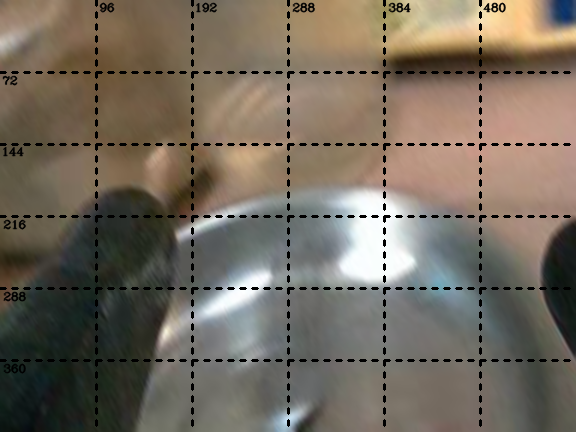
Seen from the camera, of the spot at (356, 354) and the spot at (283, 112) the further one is the spot at (283, 112).
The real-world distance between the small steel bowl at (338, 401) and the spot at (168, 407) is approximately 5.8 cm.
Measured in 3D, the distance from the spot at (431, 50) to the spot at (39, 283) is 24.7 cm.
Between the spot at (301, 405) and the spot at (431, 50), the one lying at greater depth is the spot at (431, 50).
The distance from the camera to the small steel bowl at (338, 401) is 18.4 cm.
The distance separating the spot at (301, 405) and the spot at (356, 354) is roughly 2.4 cm.
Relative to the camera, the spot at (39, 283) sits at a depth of 7.5 cm.
